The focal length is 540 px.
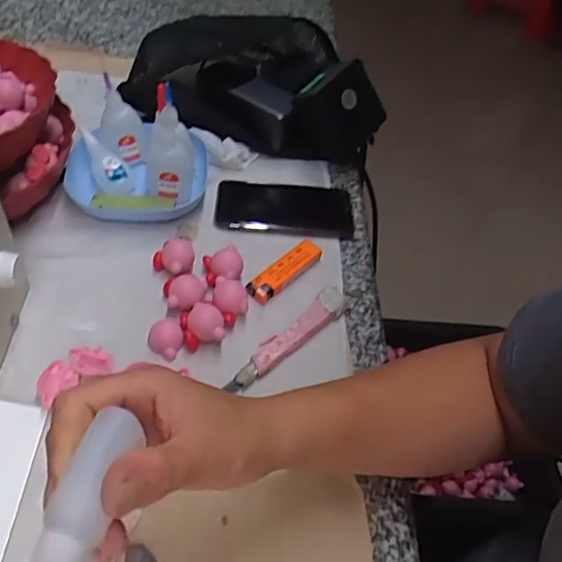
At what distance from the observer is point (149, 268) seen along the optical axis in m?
0.487

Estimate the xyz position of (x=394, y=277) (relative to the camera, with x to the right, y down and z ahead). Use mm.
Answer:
(271, -10, 1320)

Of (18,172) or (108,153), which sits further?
(108,153)

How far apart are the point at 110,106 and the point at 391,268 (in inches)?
35.50

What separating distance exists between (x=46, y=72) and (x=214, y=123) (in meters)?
0.175

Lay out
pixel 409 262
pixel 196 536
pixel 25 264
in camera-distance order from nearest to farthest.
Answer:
pixel 196 536 < pixel 25 264 < pixel 409 262

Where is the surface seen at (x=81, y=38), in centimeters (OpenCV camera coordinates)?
(-29.0, -35.2, 76.5)

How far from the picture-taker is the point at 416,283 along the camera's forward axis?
1.338 metres

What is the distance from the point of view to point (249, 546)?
0.349 m

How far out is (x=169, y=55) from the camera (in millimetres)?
627

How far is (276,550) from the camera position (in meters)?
0.350

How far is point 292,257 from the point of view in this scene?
0.499 metres

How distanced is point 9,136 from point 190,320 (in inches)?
8.29

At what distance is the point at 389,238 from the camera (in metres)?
1.291

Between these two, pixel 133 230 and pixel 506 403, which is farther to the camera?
pixel 133 230

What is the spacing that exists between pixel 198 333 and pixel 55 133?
0.279 meters

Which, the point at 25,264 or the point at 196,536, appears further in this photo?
the point at 25,264

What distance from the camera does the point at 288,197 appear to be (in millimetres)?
565

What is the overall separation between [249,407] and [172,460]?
6.3cm

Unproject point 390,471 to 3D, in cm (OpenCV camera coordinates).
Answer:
(7.0, 12.3, 36.1)

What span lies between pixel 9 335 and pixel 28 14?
2.011 feet

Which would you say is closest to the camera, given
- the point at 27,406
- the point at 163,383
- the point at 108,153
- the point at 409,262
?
the point at 163,383

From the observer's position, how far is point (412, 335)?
1235 mm
